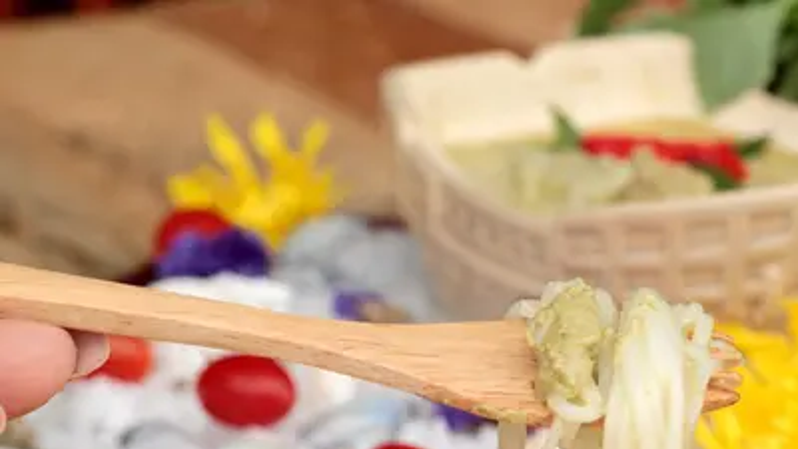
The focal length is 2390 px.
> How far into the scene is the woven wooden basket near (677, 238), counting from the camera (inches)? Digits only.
23.3
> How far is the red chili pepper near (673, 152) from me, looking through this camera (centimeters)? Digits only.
64.0
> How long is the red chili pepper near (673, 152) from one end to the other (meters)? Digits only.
0.044
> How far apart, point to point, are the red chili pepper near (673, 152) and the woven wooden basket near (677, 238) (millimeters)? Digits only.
54
